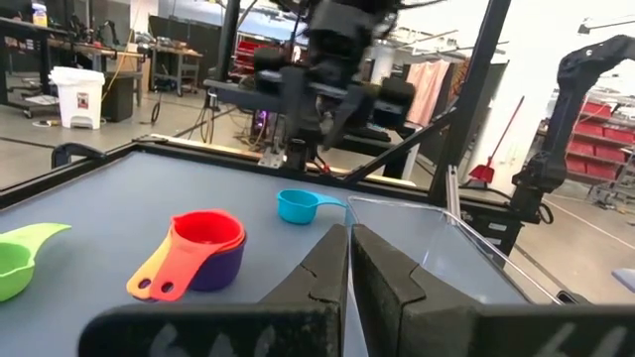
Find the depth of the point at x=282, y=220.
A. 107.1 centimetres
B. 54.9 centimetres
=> B.
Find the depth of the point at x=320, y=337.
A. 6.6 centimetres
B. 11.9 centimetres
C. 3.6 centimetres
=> C.
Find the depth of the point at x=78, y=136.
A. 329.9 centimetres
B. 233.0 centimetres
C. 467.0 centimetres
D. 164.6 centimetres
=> A.
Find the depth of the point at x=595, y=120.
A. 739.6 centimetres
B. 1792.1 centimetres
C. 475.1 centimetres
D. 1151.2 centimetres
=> C.
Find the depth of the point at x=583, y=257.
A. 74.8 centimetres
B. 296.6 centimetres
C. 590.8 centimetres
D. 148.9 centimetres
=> B.
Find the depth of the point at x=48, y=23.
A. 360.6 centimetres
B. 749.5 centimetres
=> A.
